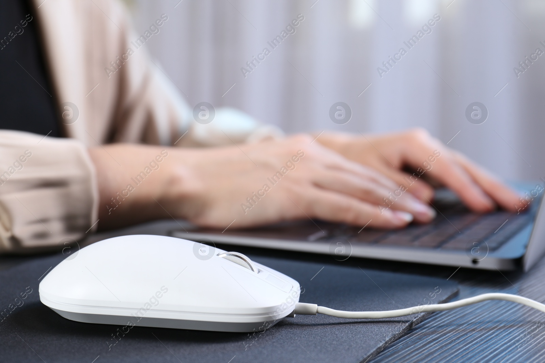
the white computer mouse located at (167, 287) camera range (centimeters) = 24
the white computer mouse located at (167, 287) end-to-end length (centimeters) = 10
